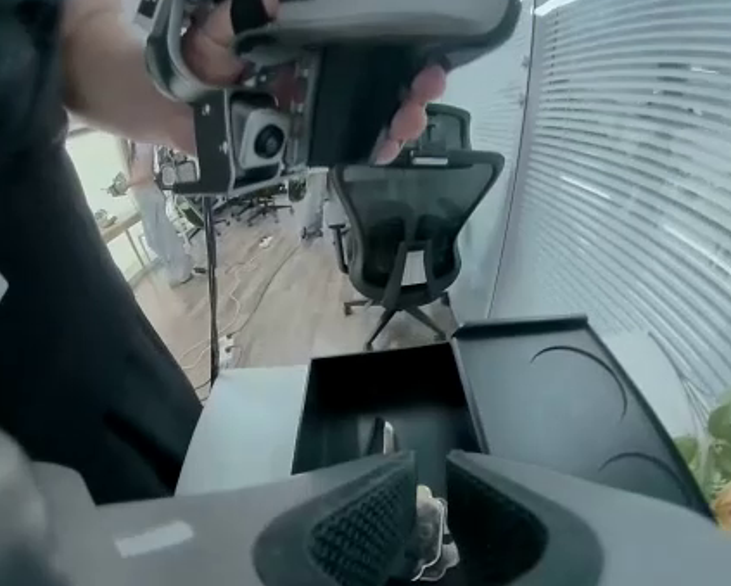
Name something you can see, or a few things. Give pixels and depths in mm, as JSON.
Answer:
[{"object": "black office chair", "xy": [417, 229], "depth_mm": 874}, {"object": "lid", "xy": [569, 391], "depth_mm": 148}]

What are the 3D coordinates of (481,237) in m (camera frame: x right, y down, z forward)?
(0.470, -0.240, 1.006)

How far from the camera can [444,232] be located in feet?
2.95

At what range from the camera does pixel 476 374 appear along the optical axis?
0.17 metres

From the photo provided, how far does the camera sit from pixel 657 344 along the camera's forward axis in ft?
0.83

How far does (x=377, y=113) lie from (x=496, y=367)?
19.1cm

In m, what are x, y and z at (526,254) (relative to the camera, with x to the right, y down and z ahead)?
(0.479, -0.127, 0.692)

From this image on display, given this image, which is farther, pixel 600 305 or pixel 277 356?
pixel 277 356

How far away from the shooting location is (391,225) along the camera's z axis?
863mm

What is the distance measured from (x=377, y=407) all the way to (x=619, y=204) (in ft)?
1.76

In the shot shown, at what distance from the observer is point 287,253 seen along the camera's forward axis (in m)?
2.38

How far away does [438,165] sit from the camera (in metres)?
0.65

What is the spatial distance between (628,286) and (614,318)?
7.7 centimetres

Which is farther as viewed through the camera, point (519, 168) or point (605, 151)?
point (519, 168)

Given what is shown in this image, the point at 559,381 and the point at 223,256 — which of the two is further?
the point at 223,256

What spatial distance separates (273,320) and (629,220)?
5.600ft

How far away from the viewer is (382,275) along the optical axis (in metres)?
1.02

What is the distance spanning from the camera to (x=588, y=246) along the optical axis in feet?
1.41
